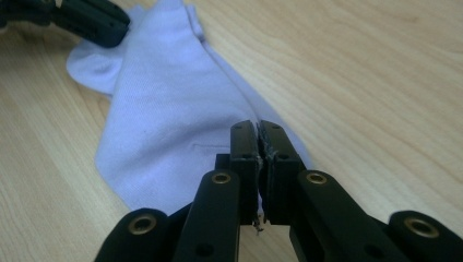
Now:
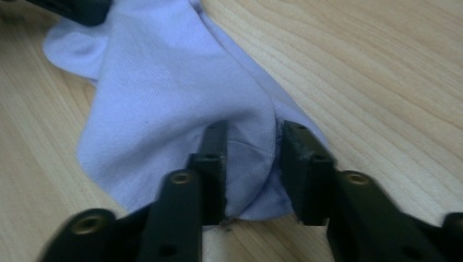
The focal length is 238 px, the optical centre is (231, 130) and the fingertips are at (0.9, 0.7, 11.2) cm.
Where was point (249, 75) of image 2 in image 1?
[237, 90]
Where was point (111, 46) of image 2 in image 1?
[125, 66]
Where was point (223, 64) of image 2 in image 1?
[214, 80]
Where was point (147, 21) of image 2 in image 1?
[156, 45]
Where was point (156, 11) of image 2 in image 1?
[165, 37]
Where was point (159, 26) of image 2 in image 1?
[165, 49]
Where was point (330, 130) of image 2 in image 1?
[308, 142]
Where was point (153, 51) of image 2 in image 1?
[156, 70]
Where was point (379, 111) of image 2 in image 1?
[346, 129]
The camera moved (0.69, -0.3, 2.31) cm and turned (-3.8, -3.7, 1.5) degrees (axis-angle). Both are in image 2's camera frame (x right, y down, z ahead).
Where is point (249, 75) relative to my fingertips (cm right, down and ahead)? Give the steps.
In image 1: (237, 90)
Lens distortion: small
With the camera's turn undone = (237, 90) rotated by (3.8, 3.7, -1.5) degrees = (251, 73)
Disparity in x = 251 - 249 = 2 px, too small to triangulate
Depth ≈ 10.1 cm
Right of the camera = (x - centre x) · depth / focal length = (249 - 231) · 10.1 / 238 = 0.8 cm
Down from the camera = (y - centre y) · depth / focal length = (75 - 130) · 10.1 / 238 = -2.3 cm
From the fingertips = (right, down, depth) - fingertips = (0.8, -2.3, 10.1) - (0.9, 0.7, 11.2) = (-0.1, -3.0, -1.1) cm
Would the fingertips close on that exact spot? no
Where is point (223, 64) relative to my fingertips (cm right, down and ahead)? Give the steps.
In image 1: (214, 80)
Lens distortion: small
With the camera's turn undone = (214, 80) rotated by (3.8, 3.7, -1.5) degrees = (228, 64)
Disparity in x = 228 - 223 = 5 px, too small to triangulate
Depth ≈ 10.4 cm
Right of the camera = (x - centre x) · depth / focal length = (223 - 231) · 10.4 / 238 = -0.3 cm
Down from the camera = (y - centre y) · depth / focal length = (64 - 130) · 10.4 / 238 = -2.9 cm
From the fingertips = (right, down, depth) - fingertips = (-0.3, -2.9, 10.4) - (0.9, 0.7, 11.2) = (-1.2, -3.6, -0.8) cm
Would the fingertips close on that exact spot? no
